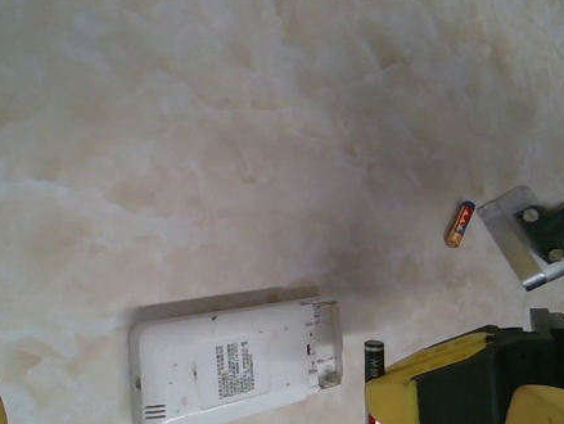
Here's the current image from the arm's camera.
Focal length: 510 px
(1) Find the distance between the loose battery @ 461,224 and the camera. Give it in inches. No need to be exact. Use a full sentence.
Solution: The loose battery @ 461,224 lies at roughly 16 inches from the camera.
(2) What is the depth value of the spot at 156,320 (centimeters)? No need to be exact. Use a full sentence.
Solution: The spot at 156,320 appears at a camera distance of 24 centimeters.
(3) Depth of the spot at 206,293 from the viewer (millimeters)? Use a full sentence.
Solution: From where the picture was taken, the spot at 206,293 is about 261 millimeters away.
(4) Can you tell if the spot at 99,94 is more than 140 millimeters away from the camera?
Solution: Yes
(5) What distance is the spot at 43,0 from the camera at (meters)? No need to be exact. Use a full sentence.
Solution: Relative to the camera, the spot at 43,0 sits at a depth of 0.22 meters.
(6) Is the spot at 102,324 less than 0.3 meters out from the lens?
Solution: Yes
